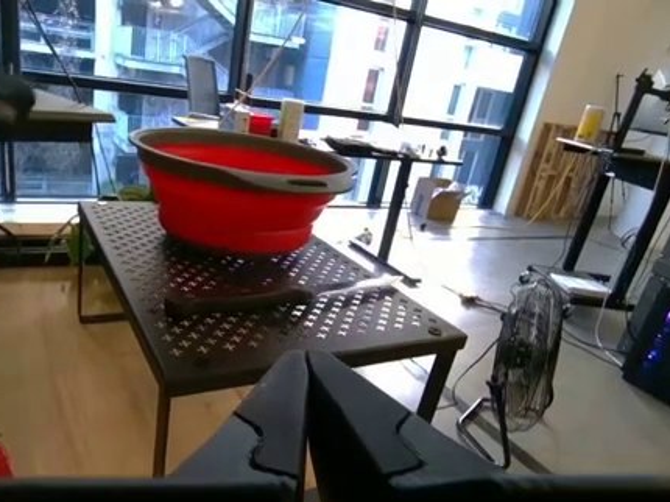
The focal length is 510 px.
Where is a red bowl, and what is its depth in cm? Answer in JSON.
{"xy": [245, 186], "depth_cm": 35.2}
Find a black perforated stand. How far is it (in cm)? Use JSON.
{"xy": [214, 351], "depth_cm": 28.8}
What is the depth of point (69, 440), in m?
0.40
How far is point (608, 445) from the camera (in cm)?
191.4
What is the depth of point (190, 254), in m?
0.41
